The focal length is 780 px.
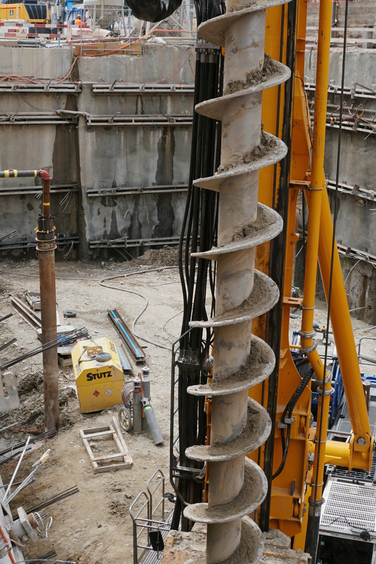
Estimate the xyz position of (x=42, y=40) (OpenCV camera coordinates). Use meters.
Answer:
(-5.35, -8.92, 28.51)

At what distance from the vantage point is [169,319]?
64.7 feet

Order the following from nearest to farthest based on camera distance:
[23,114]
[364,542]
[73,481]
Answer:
[364,542] < [73,481] < [23,114]

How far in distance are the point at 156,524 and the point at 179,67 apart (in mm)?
18606

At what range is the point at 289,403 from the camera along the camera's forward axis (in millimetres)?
6055

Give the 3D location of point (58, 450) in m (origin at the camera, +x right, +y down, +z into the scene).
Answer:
(-2.18, 2.85, 13.41)

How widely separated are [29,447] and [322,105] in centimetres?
980

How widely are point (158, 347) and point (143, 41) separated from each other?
1227cm

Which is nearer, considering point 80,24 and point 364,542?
point 364,542

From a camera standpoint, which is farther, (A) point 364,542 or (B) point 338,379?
(B) point 338,379

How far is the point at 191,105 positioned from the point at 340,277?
18.6m

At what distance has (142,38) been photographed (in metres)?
26.0

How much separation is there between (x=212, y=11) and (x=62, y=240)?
20.3 m

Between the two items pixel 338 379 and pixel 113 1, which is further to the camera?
pixel 113 1

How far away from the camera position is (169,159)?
25039mm

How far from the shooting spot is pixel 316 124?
5538 millimetres

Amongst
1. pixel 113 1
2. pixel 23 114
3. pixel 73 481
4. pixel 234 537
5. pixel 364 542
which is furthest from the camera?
pixel 113 1

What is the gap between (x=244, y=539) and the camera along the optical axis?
13.8 ft

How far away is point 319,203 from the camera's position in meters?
5.64

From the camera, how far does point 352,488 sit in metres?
8.69

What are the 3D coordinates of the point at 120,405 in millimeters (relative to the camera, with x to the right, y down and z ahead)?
(-1247, 2289, 14726)

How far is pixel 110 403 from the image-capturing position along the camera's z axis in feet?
47.7

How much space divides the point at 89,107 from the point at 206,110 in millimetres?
21035
